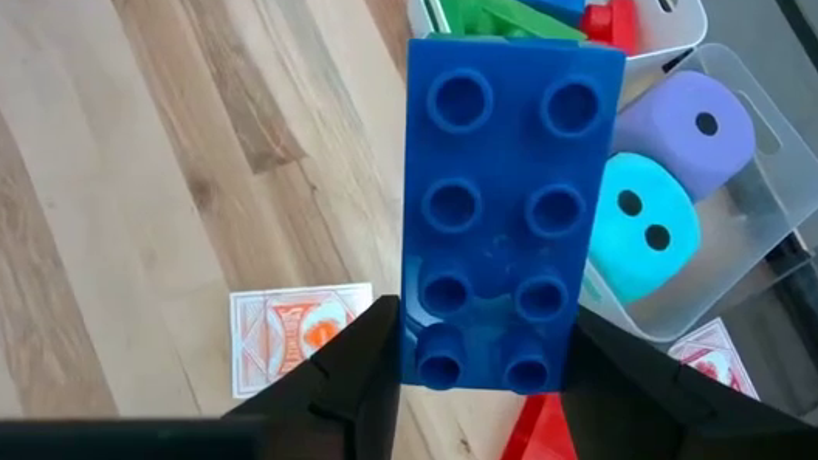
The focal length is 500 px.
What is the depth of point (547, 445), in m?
0.33
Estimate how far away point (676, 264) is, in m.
0.31
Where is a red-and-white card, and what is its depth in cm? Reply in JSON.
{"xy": [704, 349], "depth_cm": 35.0}
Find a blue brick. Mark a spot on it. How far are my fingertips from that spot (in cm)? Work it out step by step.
Where the fingertips would meet: at (479, 318), depth ≈ 10.9 cm
Blue brick: at (512, 99), depth ≈ 7.7 cm
Ahead = object depth − fingertip depth = 7.7 − 10.9 = -3.2 cm
Right of the fingertips ≈ 0.2 cm
Down from the fingertips ≈ -3.9 cm
Distance = √(ahead² + right² + down²) = √((-3.2)² + 0.2² + (-3.9)²) = 5.0 cm
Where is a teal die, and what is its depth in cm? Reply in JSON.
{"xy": [645, 230], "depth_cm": 31.2}
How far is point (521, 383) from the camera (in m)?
0.09
